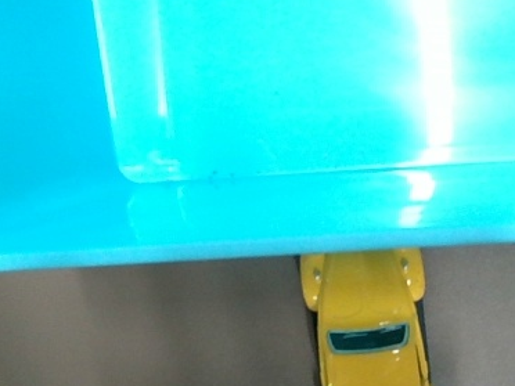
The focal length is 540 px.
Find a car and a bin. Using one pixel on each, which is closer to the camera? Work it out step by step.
Car: pixel (371, 375), depth ≈ 20.1 cm
Bin: pixel (7, 216), depth ≈ 15.2 cm
Comparison: 15.2 < 20.1
Closer: bin
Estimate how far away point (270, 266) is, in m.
0.23
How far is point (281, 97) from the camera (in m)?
0.21
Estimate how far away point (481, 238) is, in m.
0.12
